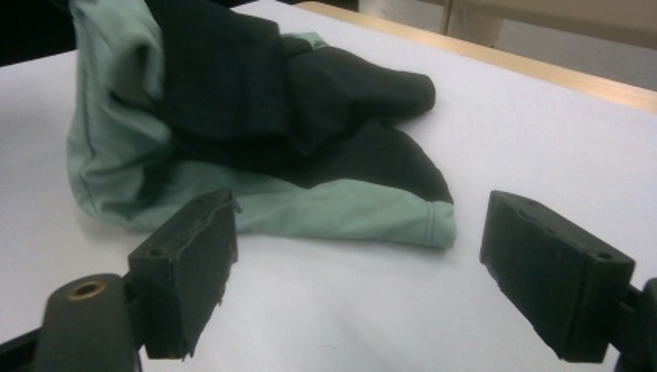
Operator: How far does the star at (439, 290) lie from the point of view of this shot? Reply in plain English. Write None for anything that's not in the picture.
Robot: None
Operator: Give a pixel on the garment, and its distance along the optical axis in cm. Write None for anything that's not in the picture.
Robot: (271, 117), 21.6cm
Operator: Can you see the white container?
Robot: no
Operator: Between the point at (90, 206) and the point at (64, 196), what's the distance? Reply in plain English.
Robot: Best guess: 5.9cm.
